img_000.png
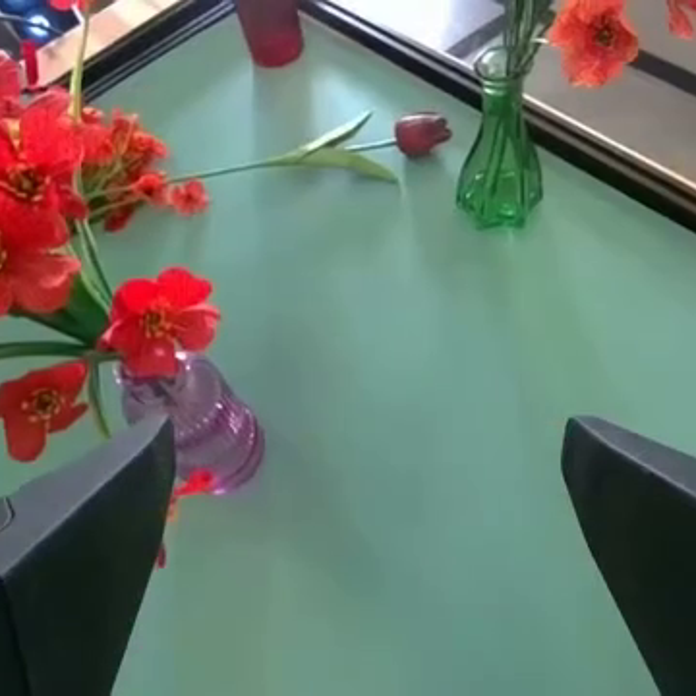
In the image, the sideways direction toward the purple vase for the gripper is left.
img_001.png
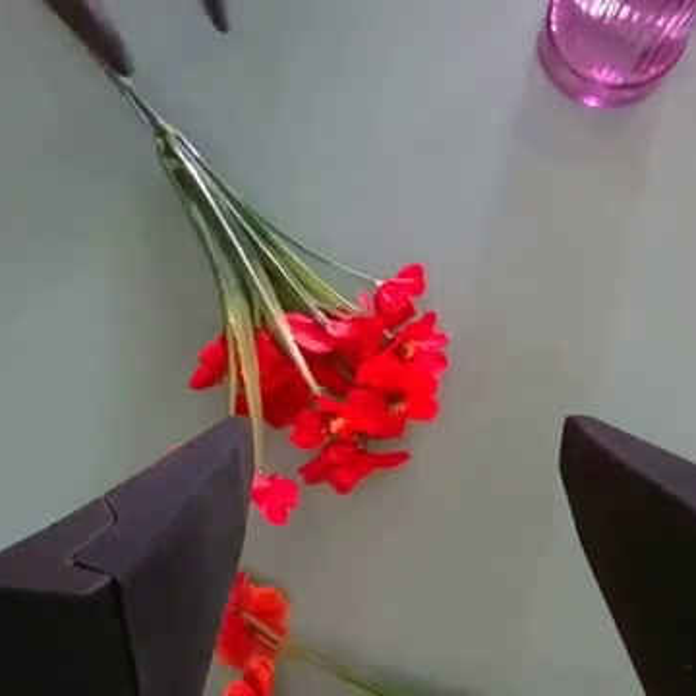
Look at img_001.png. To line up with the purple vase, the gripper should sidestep right.
